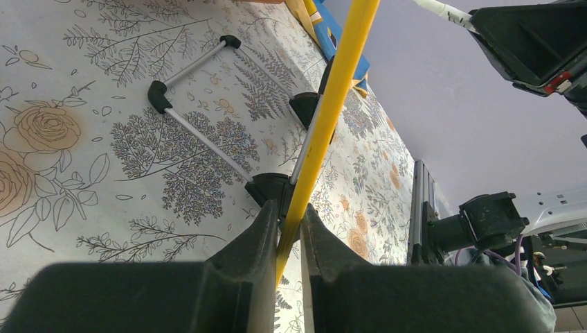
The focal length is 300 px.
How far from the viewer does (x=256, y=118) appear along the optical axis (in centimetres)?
31.6

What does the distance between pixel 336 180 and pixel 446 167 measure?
1.833 ft

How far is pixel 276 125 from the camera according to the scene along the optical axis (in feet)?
1.117

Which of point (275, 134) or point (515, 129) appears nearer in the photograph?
point (275, 134)

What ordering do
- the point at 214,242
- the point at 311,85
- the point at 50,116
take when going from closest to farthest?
1. the point at 50,116
2. the point at 214,242
3. the point at 311,85

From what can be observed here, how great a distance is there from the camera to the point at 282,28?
0.478 m

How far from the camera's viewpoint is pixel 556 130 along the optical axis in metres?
0.697

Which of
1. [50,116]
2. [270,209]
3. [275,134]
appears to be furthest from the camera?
[275,134]

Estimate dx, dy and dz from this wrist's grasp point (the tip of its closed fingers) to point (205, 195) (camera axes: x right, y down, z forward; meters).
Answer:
(-0.065, 0.000, 0.074)

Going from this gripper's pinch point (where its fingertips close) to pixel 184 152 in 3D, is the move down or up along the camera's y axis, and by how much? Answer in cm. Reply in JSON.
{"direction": "up", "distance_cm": 3.1}

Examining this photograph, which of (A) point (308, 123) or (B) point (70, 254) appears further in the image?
(A) point (308, 123)

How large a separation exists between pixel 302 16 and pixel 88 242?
0.507 m

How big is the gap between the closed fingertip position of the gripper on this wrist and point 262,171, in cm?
14.1

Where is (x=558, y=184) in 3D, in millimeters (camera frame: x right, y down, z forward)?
(665, 36, 741)

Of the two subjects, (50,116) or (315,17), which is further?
(315,17)

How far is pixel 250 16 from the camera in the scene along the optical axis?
40.6cm

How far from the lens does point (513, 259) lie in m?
0.497

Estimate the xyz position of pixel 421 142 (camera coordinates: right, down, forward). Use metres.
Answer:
(0.349, -0.074, 0.815)

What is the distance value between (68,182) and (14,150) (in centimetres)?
2.7

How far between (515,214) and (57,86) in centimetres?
61.0

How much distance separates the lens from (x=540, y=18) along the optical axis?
0.244 meters

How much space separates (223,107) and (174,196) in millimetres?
112

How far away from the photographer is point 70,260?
0.472ft

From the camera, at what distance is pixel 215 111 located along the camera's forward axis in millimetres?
271

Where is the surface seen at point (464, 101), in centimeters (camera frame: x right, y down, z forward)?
(42.6, -17.1, 74.2)

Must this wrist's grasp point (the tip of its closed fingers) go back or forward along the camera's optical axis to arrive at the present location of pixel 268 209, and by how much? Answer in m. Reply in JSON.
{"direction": "back", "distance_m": 0.021}
